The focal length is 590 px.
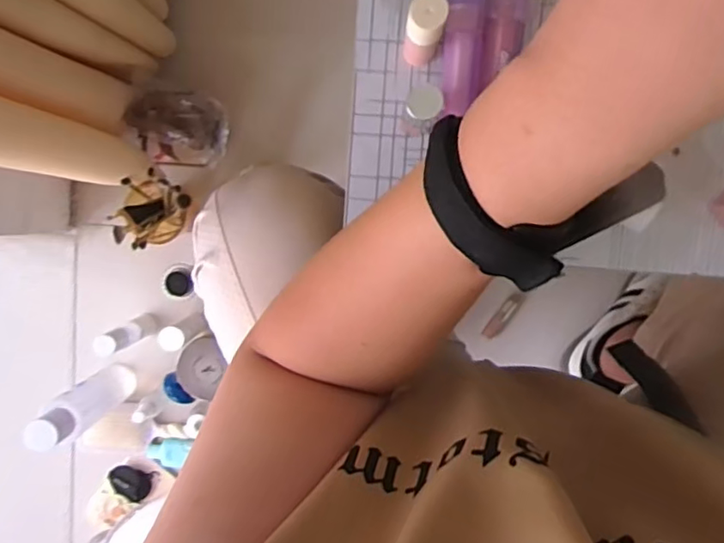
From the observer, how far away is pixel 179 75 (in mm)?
862

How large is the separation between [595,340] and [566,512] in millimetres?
672

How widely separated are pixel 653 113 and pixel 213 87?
78.0 centimetres

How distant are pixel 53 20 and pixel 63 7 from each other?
2.2cm

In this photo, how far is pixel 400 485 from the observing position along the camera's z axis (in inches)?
11.76

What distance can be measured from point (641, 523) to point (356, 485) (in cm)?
13.1

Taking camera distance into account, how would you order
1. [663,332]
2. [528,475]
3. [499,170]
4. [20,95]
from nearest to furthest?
[499,170], [528,475], [20,95], [663,332]

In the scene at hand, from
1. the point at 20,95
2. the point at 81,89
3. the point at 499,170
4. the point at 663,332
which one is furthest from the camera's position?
the point at 663,332

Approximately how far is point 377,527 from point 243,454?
0.08 metres

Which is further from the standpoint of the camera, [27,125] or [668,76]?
[27,125]

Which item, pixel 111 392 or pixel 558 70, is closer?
pixel 558 70

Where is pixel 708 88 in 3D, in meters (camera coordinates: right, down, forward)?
(0.109, -0.058, 0.191)

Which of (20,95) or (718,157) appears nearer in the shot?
(718,157)

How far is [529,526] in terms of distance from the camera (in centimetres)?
23.7

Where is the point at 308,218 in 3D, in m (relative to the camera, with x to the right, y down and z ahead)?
(-0.039, -0.038, 0.429)

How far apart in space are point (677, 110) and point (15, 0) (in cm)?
59.5

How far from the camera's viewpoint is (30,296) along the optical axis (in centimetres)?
104.5

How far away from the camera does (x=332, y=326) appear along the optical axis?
31.5cm

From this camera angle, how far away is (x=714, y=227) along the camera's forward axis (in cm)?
37.8

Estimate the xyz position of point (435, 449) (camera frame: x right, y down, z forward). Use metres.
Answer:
(0.039, 0.097, 0.323)

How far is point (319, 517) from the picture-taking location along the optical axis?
0.880 feet

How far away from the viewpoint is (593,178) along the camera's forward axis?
21.7 cm

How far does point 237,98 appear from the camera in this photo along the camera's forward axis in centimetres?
89.3
